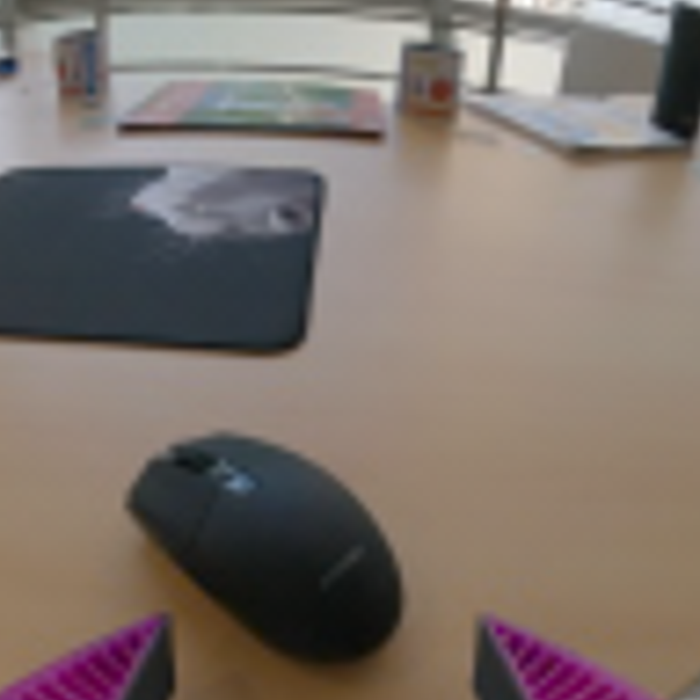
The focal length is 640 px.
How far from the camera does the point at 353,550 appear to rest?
0.642 feet

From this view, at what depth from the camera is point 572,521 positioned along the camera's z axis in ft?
0.831

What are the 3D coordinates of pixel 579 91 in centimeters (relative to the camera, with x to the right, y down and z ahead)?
(58.1, -65.9, 144.6)

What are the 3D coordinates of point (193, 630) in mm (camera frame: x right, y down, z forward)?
(-54, 96, 201)

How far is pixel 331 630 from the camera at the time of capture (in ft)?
0.603

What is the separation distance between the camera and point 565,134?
670 mm

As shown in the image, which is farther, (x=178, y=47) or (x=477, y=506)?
(x=178, y=47)

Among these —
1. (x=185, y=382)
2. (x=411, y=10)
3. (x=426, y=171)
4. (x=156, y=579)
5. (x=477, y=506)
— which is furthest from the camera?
(x=411, y=10)

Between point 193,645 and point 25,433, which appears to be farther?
point 25,433

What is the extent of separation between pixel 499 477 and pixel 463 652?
0.088 m

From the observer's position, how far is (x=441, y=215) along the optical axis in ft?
1.580

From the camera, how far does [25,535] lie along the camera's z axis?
22.3 centimetres

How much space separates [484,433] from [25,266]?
0.305 metres

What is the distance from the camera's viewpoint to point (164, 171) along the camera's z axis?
1.684 feet

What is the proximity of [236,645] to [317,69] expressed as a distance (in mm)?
2051

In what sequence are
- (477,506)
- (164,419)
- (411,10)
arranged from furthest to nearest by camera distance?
1. (411,10)
2. (164,419)
3. (477,506)

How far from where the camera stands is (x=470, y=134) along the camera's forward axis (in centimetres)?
65.7

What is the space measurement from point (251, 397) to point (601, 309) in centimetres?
23.6

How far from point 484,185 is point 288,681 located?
0.456 metres

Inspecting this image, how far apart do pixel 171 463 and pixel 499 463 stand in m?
0.143

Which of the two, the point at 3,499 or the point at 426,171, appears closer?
the point at 3,499

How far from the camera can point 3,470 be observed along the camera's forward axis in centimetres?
24.8

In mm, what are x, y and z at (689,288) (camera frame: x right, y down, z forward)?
(257, -50, 435)
